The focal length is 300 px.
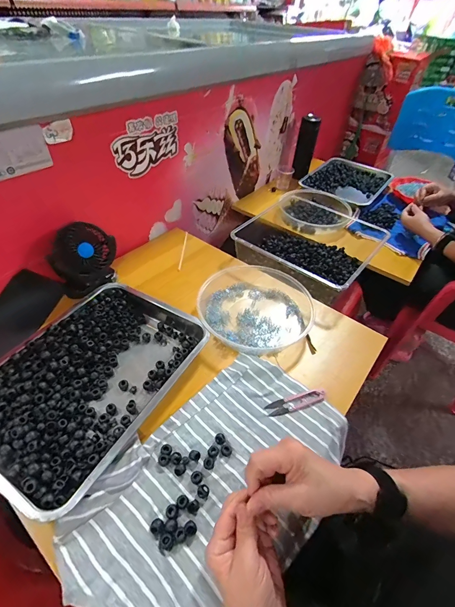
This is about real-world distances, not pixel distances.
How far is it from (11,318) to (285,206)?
0.824 m

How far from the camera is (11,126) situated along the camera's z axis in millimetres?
455

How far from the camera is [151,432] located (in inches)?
17.53

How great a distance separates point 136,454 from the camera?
1.337 feet

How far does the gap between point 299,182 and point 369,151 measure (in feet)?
2.589

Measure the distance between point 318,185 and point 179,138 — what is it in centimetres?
58.0

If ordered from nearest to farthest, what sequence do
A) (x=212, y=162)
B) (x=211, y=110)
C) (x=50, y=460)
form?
(x=50, y=460)
(x=211, y=110)
(x=212, y=162)

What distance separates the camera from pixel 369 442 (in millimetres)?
999

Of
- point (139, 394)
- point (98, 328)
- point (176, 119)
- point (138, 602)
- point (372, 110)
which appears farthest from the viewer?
point (372, 110)

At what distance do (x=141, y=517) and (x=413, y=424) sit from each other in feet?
3.374

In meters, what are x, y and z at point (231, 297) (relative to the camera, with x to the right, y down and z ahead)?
(0.008, -0.012, 0.651)

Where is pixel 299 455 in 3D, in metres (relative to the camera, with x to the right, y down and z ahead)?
(0.077, 0.162, 0.324)

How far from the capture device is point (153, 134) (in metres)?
0.660

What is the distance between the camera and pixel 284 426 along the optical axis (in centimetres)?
46.5

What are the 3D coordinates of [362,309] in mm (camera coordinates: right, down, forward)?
(580, 28, 1311)

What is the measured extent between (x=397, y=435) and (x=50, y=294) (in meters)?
1.121

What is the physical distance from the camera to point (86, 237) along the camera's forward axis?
0.585m

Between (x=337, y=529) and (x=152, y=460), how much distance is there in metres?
0.244

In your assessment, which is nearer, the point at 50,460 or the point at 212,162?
the point at 50,460

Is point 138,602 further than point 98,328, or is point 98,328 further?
point 98,328

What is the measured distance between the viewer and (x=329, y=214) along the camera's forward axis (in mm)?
943

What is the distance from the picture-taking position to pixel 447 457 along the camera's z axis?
3.295 ft

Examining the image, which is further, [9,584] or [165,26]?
[165,26]
